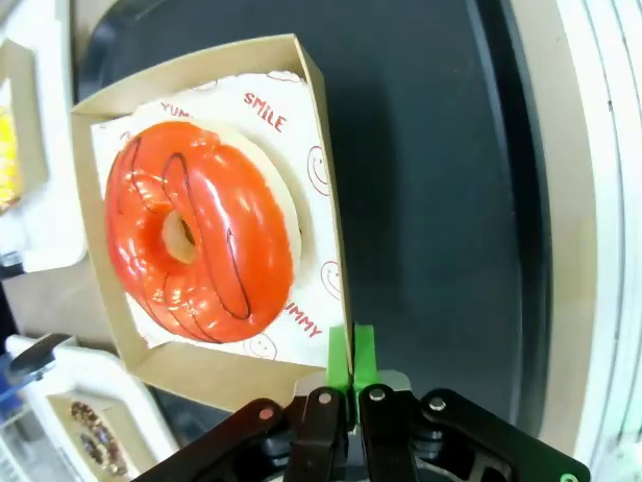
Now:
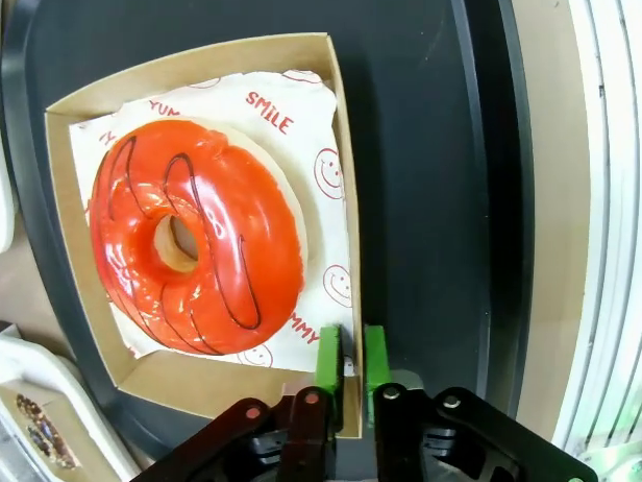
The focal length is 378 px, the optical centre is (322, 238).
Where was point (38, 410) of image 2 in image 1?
[94, 417]
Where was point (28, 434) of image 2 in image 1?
[79, 442]
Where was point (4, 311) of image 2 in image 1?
[66, 323]
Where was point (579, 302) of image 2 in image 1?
[594, 283]
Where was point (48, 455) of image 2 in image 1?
[100, 462]
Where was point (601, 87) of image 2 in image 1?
[609, 102]
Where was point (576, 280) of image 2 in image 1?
[590, 264]
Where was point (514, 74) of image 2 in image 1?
[526, 100]
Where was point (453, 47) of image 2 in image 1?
[479, 81]
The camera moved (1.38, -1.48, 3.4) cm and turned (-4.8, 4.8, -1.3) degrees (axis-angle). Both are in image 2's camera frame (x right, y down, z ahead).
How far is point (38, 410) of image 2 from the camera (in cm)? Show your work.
Match in image 1: (94, 417)
Lens distortion: too large to triangulate
Depth by eye ~ 25.1 cm
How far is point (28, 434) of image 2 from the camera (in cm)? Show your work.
Match in image 1: (79, 442)
Lens distortion: too large to triangulate
Depth by eye ~ 27.9 cm
